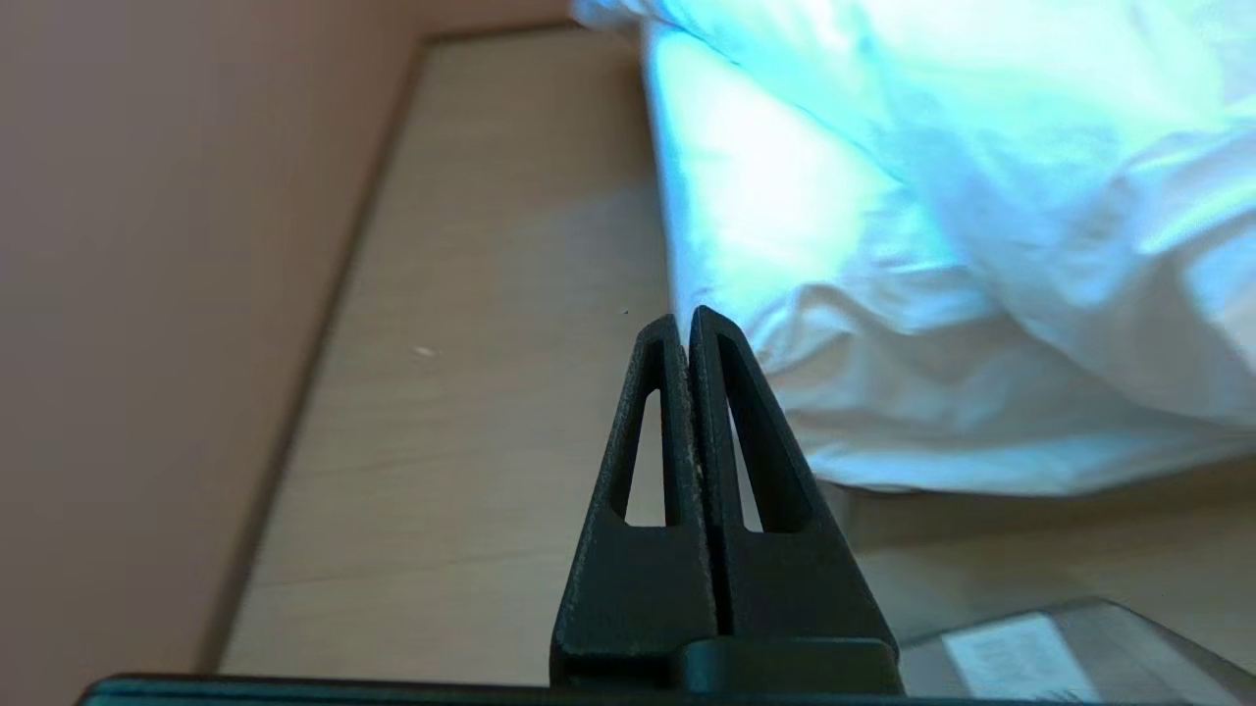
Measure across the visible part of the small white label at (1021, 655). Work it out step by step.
Physical size ≈ 10.8 cm
Edges: (949, 653), (1076, 658)
Apparent size = √((1076 − 949)² + (658 − 653)²) = 127 px
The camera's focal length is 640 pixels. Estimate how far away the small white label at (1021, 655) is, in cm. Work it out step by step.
Depth = focal length × physical size ÷ apparent size = 640 × 10.8 ÷ 127 = 54.4 cm
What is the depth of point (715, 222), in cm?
56.9
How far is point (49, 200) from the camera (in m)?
0.70
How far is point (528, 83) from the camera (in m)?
2.09
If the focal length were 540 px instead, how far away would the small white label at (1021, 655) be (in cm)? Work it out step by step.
Depth = focal length × physical size ÷ apparent size = 540 × 10.8 ÷ 127 = 45.9 cm
